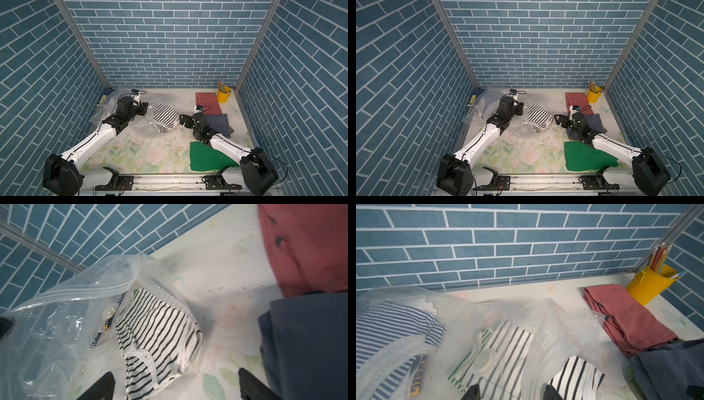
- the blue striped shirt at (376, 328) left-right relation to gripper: Left.
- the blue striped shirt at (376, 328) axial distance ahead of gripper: 19.9 cm.
